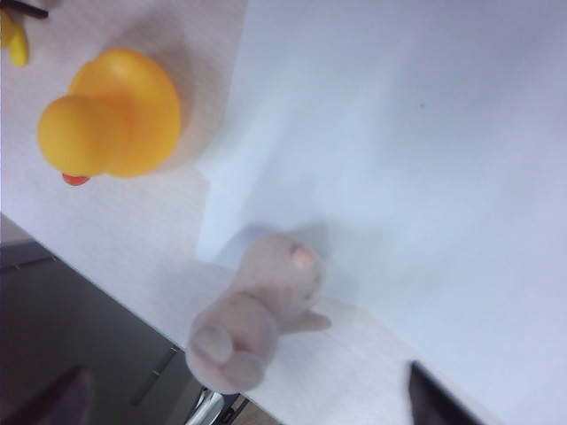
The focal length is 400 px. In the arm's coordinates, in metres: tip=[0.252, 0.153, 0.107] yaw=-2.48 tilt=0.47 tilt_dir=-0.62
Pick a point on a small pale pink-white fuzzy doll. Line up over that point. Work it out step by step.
Small pale pink-white fuzzy doll: at (272, 292)
Spot straight below the gripper: (279, 312)
Gap right in the image ≈ -0.004 m
Gap up in the image ≈ 0.005 m
Image right, in the arm's axes = (cos(yaw), sin(yaw)) = (cos(-2.48), sin(-2.48)) = (-0.789, -0.614)
Image up, in the arm's axes = (-sin(yaw), cos(yaw)) = (0.614, -0.789)
Move = gap right × image right + gap up × image up = -0.004 × (-0.789, -0.614) + 0.005 × (0.614, -0.789) = (0.006, -0.001) m
New position = tip + move = (0.252, 0.153) + (0.006, -0.001) = (0.258, 0.152) m
Distance to move = √(0.006² + (-0.001)²) = 0.006 m
Lined up already (within 0.02 m)? 0.006 < 0.02, so yes
